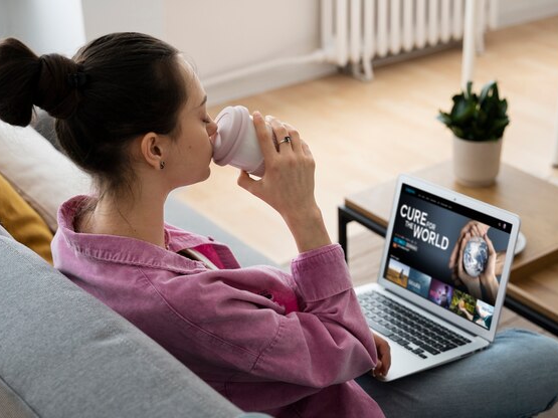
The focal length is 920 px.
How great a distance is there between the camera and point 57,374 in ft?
3.31

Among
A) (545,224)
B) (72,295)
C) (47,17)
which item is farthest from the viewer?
(47,17)

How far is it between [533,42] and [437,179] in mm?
2451

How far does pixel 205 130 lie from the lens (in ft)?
4.33

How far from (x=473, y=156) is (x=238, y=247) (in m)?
0.67

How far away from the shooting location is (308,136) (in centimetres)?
374

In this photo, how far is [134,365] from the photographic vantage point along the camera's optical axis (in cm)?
101

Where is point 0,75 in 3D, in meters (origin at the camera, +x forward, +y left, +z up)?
(1.22, 0.37, 0.18)

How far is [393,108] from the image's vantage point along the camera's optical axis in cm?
400

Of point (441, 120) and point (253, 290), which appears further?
point (441, 120)

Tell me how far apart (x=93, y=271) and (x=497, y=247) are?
31.4 inches

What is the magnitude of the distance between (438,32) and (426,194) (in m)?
2.77

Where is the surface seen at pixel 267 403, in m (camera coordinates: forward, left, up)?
(1.30, 0.02, -0.28)

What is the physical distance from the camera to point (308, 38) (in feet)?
14.1

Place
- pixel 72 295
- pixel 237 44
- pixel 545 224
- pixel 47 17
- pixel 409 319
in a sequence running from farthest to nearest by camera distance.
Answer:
1. pixel 237 44
2. pixel 47 17
3. pixel 545 224
4. pixel 409 319
5. pixel 72 295

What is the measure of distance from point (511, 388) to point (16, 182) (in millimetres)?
1035

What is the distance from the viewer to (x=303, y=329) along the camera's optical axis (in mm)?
1279

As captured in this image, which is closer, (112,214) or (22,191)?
(112,214)

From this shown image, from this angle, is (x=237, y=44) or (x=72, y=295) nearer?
(x=72, y=295)

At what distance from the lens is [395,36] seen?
4.30m

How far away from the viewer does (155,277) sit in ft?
3.98

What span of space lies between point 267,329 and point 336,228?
188cm

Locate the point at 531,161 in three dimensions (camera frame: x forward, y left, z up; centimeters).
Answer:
(349, -96, 18)
